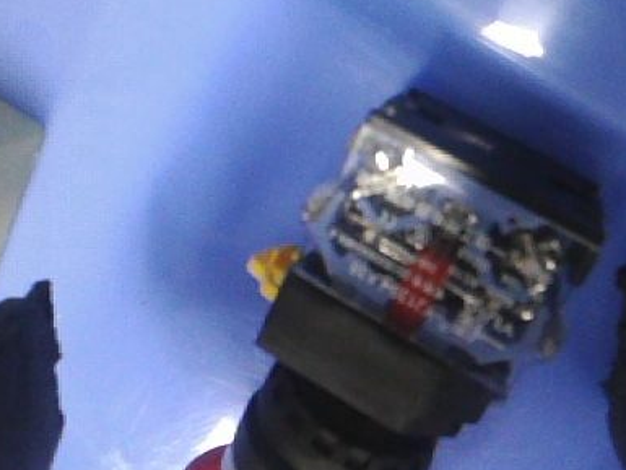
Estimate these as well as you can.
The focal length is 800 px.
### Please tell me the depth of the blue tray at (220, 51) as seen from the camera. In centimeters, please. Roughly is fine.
13 cm from the camera.

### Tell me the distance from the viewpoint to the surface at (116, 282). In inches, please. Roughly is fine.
6 in or so.

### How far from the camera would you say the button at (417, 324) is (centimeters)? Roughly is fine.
Maybe 10 cm.

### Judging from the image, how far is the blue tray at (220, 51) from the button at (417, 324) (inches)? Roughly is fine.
2 in or so.

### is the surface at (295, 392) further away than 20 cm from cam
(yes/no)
no

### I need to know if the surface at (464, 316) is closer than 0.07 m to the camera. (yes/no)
no

